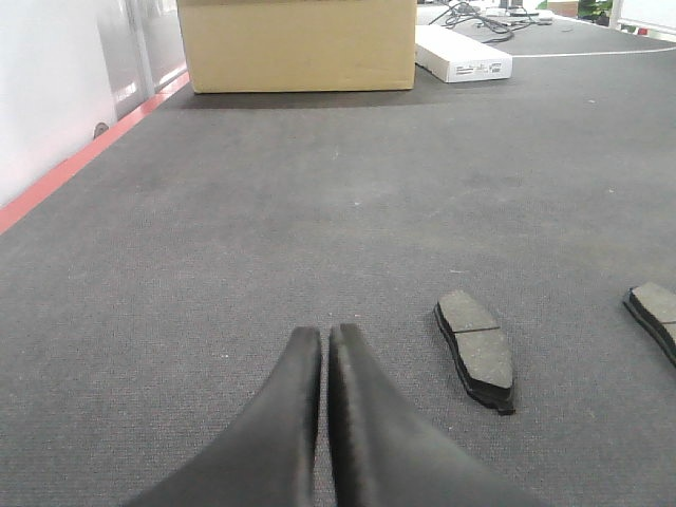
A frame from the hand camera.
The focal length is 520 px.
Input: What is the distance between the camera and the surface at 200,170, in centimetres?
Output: It's roughly 68.6 centimetres from the lens.
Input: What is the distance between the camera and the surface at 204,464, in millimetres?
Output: About 70 millimetres from the camera.
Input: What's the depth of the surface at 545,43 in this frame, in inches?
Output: Roughly 59.8 inches.
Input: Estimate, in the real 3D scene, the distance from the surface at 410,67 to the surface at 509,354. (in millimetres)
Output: Estimated: 806 millimetres.
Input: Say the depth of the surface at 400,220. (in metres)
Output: The depth is 0.532 metres.
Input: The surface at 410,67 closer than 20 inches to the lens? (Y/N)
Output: N.
